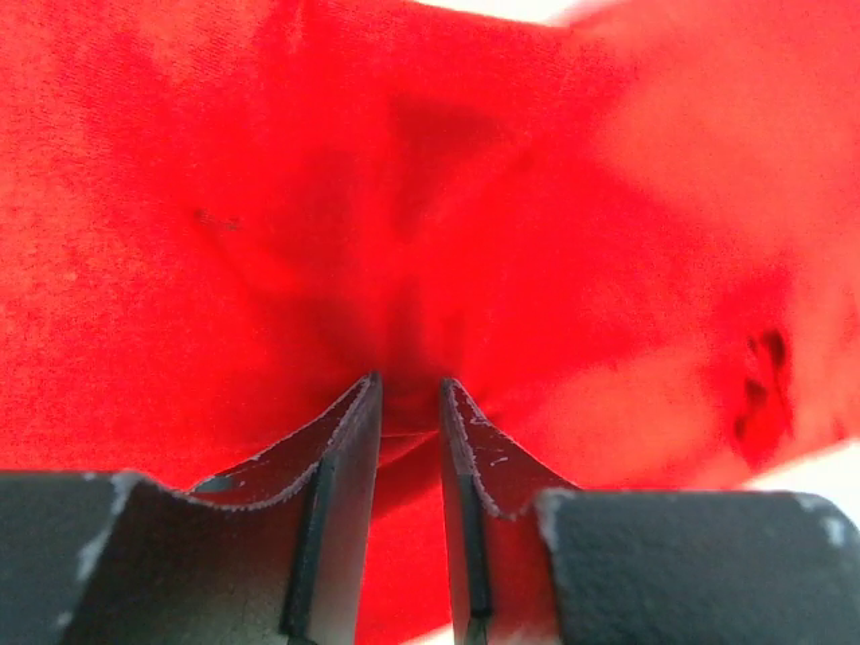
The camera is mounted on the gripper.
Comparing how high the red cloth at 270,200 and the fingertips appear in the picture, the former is higher.
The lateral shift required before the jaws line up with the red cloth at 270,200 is 0.030 metres left.
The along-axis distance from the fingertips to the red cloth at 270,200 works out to 0.017 metres.
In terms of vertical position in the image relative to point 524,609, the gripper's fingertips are further up.
